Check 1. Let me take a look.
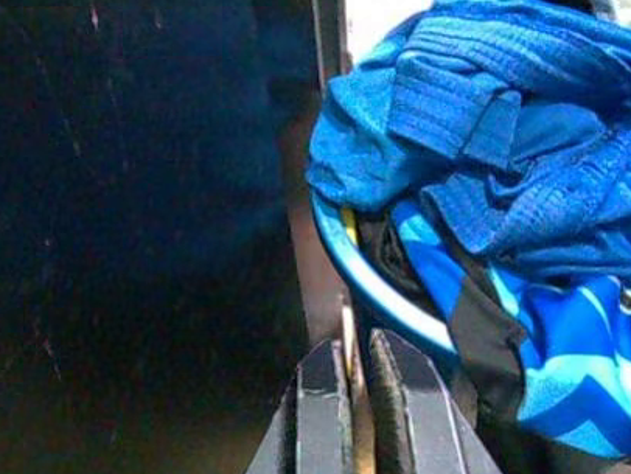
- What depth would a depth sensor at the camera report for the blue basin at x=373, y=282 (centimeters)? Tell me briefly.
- Its depth is about 36.8 cm.
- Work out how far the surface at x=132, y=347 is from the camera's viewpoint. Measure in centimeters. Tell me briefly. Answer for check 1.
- It's about 22.9 cm away.
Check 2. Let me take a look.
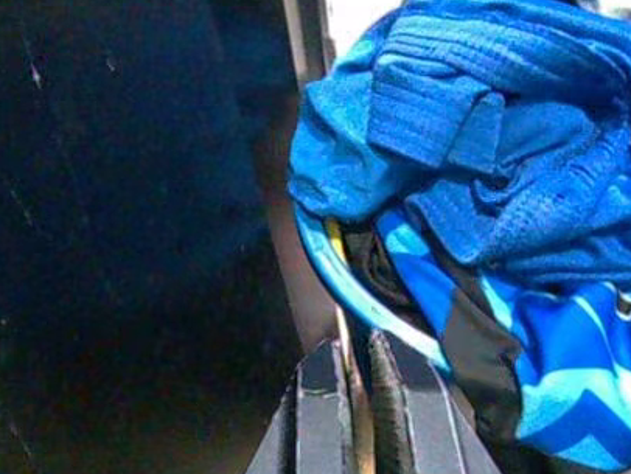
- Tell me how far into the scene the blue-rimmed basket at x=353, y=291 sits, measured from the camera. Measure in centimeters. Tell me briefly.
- Close to 35.9 cm.
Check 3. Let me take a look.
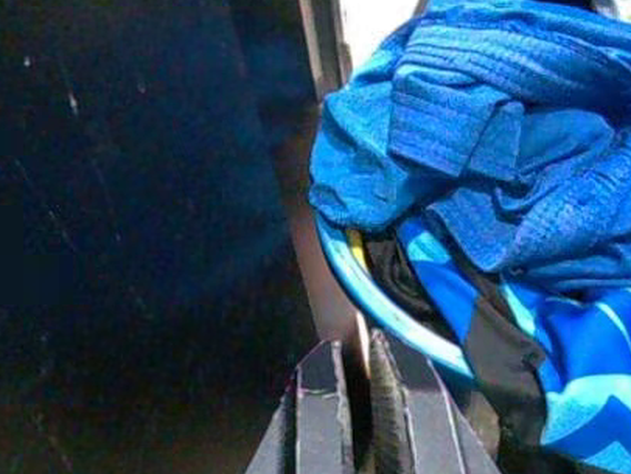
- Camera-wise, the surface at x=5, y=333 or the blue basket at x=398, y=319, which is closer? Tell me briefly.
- The nearer one is the surface at x=5, y=333.
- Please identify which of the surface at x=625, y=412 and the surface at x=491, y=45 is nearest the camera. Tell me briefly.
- The surface at x=625, y=412, by the look of it.
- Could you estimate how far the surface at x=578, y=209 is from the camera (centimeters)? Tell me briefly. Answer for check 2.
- The camera is 30.6 cm from the surface at x=578, y=209.
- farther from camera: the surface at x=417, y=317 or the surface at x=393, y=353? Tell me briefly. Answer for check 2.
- I'd go with the surface at x=417, y=317.
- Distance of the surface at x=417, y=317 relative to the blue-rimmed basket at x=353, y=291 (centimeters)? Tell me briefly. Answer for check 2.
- Just about 3.8 cm.
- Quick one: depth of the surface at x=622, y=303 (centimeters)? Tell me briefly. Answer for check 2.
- 32.6 cm, roughly.
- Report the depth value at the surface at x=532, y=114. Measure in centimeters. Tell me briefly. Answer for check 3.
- Close to 34.7 cm.
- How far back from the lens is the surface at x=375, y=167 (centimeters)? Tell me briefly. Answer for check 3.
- It's 37.6 cm away.
